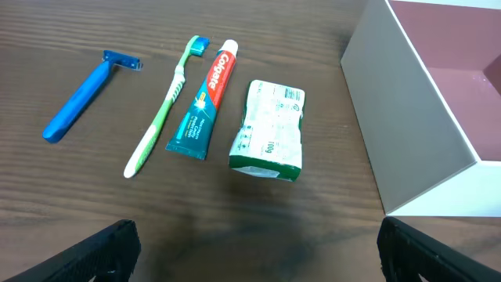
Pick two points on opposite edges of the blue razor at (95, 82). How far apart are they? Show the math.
Actual span ≈ 10.3 cm
Edges: (46, 127), (127, 55)
Apparent span = √((127 - 46)² + (127 - 55)²) = 108 px
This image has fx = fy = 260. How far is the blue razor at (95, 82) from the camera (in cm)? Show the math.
Depth = focal length × actual span / apparent span = 260 × 10.3 / 108 = 24.8 cm
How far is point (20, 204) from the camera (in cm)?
18.6
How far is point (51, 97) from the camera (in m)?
0.24
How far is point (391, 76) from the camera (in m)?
0.20
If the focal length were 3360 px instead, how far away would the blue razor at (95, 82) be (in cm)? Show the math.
Depth = focal length × actual span / apparent span = 3360 × 10.3 / 108 = 320.4 cm
